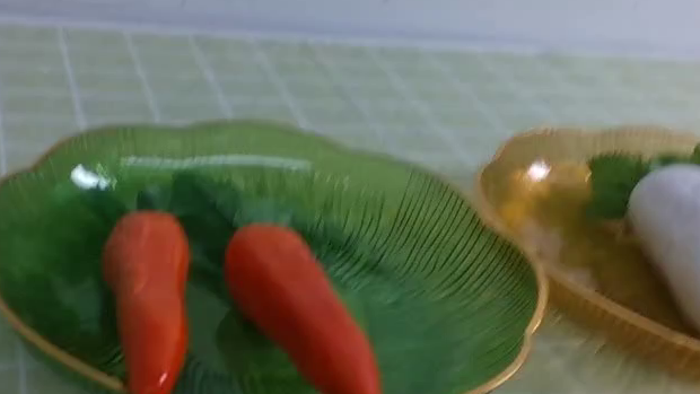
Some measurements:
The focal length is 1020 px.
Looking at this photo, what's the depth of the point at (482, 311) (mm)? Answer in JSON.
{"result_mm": 470}
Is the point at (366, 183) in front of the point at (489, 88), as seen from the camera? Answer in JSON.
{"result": true}
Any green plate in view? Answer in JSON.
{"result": true}
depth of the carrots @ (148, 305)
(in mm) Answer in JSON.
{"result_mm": 366}
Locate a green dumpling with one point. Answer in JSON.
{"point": null}
